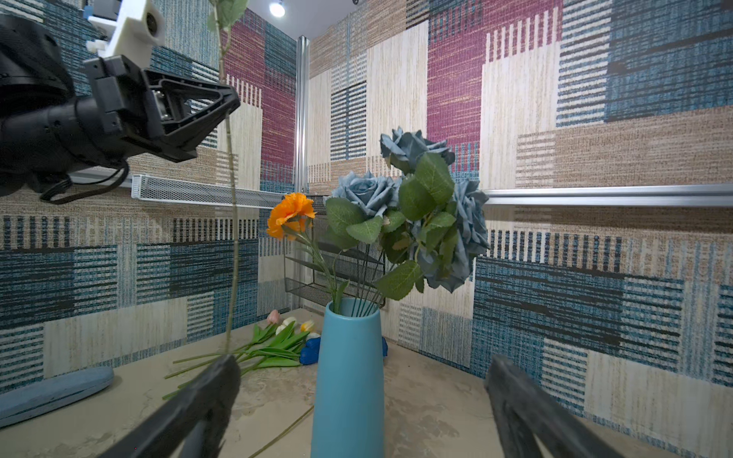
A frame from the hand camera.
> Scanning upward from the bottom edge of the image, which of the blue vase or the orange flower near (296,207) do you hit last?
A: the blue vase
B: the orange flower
B
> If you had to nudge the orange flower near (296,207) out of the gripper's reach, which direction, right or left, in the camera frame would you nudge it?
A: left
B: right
A
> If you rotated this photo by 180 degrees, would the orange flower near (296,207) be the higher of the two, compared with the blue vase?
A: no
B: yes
A
